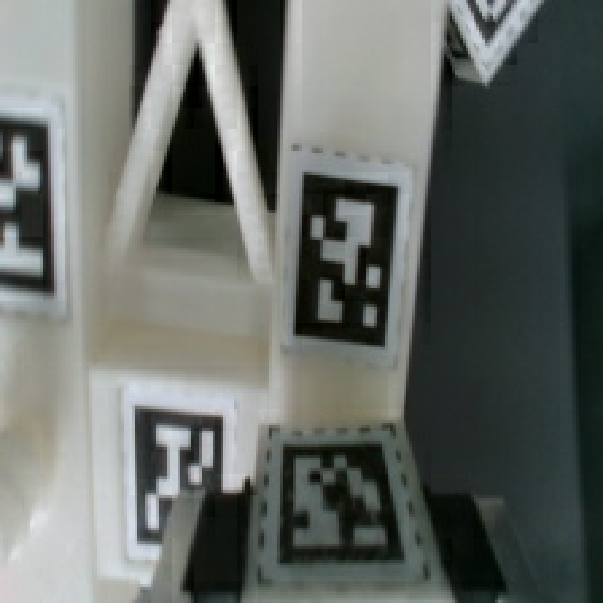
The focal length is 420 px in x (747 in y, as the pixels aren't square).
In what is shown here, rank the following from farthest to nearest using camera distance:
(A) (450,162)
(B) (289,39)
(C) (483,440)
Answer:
(C) (483,440) → (A) (450,162) → (B) (289,39)

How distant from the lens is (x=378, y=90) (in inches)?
3.16

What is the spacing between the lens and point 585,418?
0.206m

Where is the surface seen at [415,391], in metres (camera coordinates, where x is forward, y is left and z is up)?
(0.202, -0.052, -0.025)

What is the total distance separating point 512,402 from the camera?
20.4cm

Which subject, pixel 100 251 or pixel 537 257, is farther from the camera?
pixel 537 257

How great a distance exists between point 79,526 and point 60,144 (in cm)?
4.7

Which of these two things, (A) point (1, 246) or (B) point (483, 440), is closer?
(A) point (1, 246)

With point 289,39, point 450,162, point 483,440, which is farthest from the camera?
point 483,440

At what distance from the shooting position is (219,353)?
0.093 meters

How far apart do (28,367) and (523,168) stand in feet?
0.605

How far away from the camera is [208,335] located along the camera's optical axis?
95 mm

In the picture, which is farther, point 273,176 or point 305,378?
point 273,176

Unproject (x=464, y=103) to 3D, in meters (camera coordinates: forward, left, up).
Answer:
(0.180, -0.067, 0.046)

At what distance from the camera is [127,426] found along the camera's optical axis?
91mm

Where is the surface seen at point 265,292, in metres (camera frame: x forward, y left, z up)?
(0.094, 0.009, 0.001)

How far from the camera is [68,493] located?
0.092 meters

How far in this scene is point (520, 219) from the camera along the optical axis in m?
0.189

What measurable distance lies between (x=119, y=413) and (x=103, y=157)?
0.031m

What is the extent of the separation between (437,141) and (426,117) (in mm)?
108

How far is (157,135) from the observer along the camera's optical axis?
0.292ft

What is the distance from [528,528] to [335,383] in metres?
0.174
